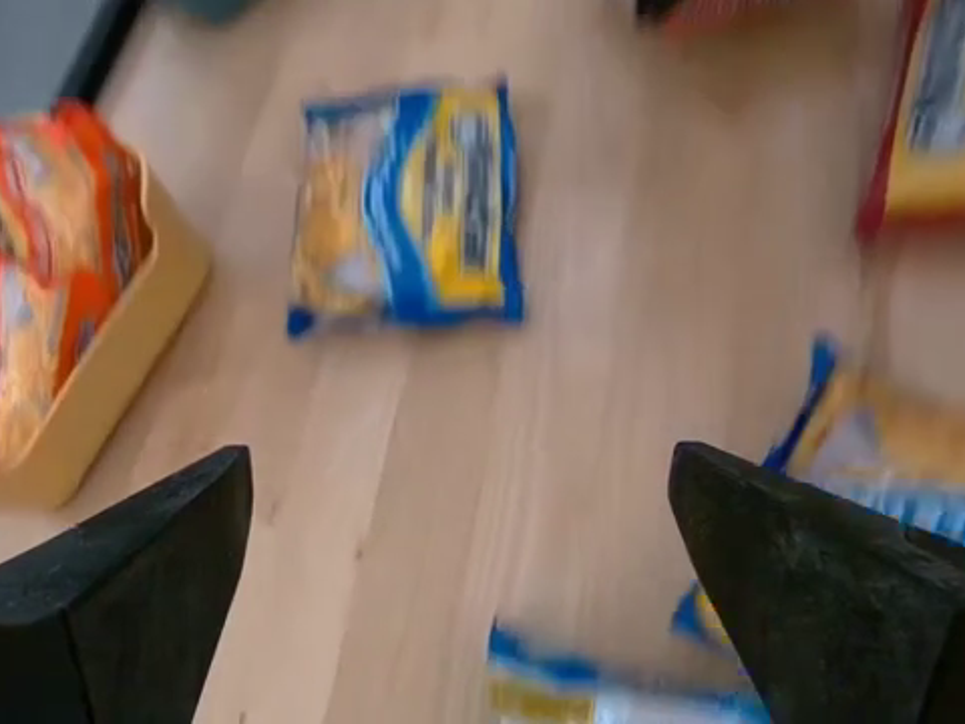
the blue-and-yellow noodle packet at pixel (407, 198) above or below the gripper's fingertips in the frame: Above.
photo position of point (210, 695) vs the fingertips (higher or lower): Lower.
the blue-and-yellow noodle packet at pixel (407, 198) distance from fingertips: 9.1 inches.
